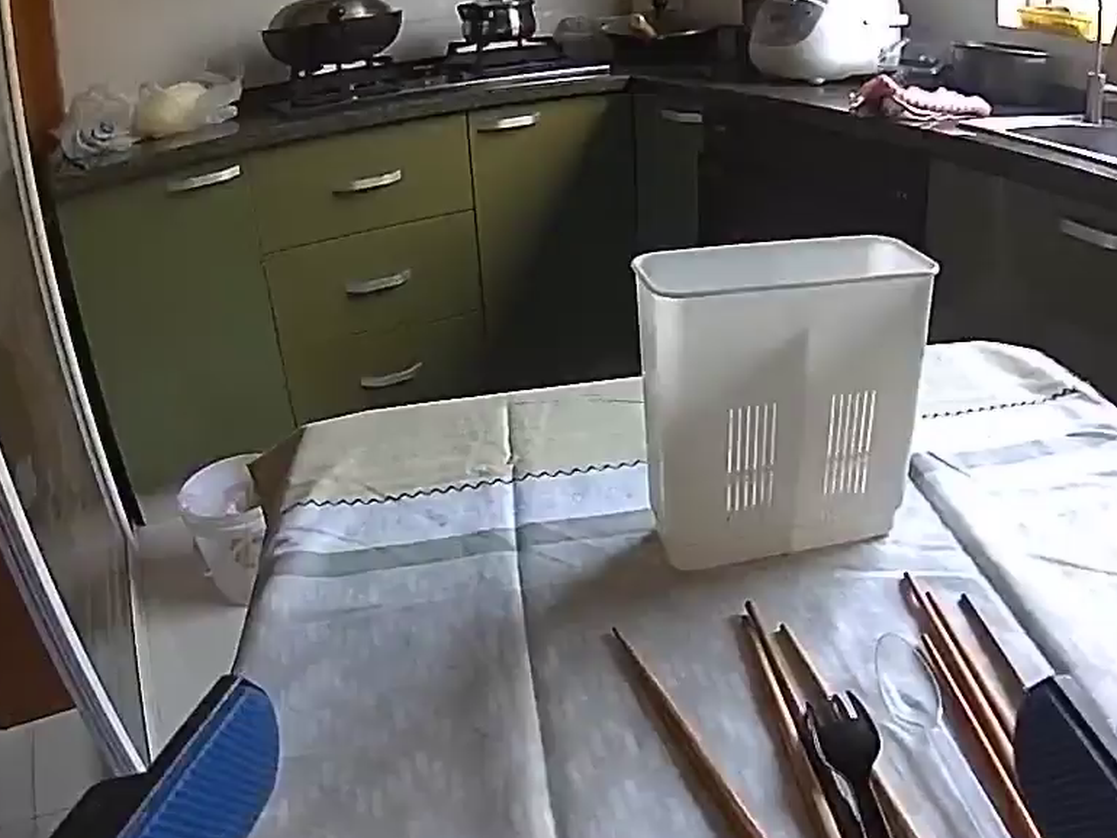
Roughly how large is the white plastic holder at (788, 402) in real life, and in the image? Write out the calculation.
Real size ≈ 16.7 cm
Opposite edges: (782, 241), (805, 553)
Size in pixels = √((805 − 782)² + (553 − 241)²) = 313 px
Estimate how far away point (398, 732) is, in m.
0.371
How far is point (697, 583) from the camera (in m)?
0.460
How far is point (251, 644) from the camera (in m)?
0.421
